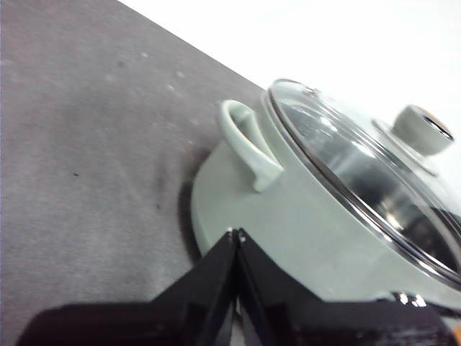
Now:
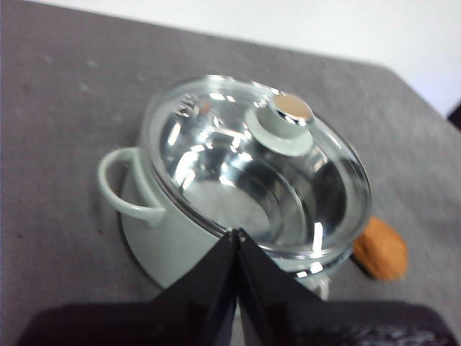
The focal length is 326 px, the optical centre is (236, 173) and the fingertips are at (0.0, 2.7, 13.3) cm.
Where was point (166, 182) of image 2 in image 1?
[297, 136]
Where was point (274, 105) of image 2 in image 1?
[419, 110]
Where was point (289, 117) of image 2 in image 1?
[434, 124]
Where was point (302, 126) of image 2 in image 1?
[445, 138]
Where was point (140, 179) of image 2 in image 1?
[258, 134]
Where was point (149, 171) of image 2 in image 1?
[273, 125]
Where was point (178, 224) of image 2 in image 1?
[299, 189]
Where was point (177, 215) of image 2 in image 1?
[301, 178]
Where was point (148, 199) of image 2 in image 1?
[265, 153]
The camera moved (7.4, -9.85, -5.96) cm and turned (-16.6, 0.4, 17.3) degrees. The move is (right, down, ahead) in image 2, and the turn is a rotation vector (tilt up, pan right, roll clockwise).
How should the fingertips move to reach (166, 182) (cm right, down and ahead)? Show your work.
In image 1: (297, 136)
Lens distortion: small
Corrected for the turn = (297, 136) rotated by (16.6, -0.4, -17.3) degrees = (270, 17)
Disparity in y = 17 − 182 = -165 px
Pixels from centre = 17 − 173 = -156 px
Depth = (focal length × move down − pixels from centre × move ahead) / disparity = (326 × (-9.85) − (-156) × (-5.96)) / (-165) = (-3211.1 − 929.76) / (-165) = -4140.86 / (-165) = 25.1 cm
Right of the camera = (x − centre x) × depth / focal length = (166 − 236) × 25.1 / 326 = -5.4 cm
Down from the camera = (y − centre y) × depth / focal length = (182 − 173) × 25.1 / 326 = 0.7 cm
From the fingertips = (right, down, depth) − fingertips = (-5.4, 0.7, 25.1) − (0.0, 2.7, 13.3) = (-5.4, -2.0, 11.8) cm
Is that point where the fingertips would close? no
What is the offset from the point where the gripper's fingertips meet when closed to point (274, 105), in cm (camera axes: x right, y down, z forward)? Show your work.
In image 1: (419, 110)
Lens distortion: small
Corrected for the turn = (419, 110) rotated by (16.6, -0.4, -17.3) degrees = (395, -56)
Disparity in y = -56 − 105 = -161 px
Pixels from centre = -56 − 173 = -229 px
Depth = (focal length × move down − pixels from centre × move ahead) / disparity = (326 × (-9.85) − (-229) × (-5.96)) / (-161) = (-3211.1 − 1364.84) / (-161) = -4575.94 / (-161) = 28.4 cm
Right of the camera = (x − centre x) × depth / focal length = (274 − 236) × 28.4 / 326 = 3.3 cm
Down from the camera = (y − centre y) × depth / focal length = (105 − 173) × 28.4 / 326 = -5.9 cm
From the fingertips = (right, down, depth) − fingertips = (3.3, -5.9, 28.4) − (0.0, 2.7, 13.3) = (3.3, -8.6, 15.1) cm
Is that point where the fingertips would close? no
